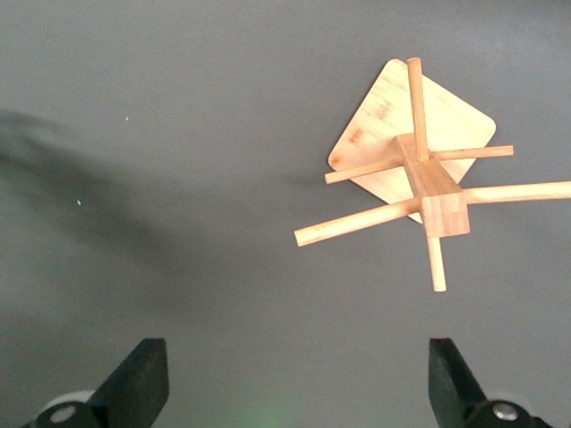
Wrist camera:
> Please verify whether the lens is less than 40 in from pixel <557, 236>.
Yes
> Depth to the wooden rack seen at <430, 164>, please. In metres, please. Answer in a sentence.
From where the picture was taken, the wooden rack seen at <430, 164> is about 0.336 m away.
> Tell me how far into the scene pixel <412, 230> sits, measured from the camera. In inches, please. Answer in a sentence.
Relative to the camera, pixel <412, 230> sits at a depth of 23.5 in.
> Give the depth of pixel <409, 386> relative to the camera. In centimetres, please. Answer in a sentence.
Along the camera's viewing axis, pixel <409, 386> is 65.6 cm out.
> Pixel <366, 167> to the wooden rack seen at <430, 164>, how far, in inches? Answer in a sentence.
The distance from pixel <366, 167> to the wooden rack seen at <430, 164> is 4.2 in.
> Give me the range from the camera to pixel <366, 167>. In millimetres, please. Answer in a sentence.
Pixel <366, 167> sits 437 mm from the camera.
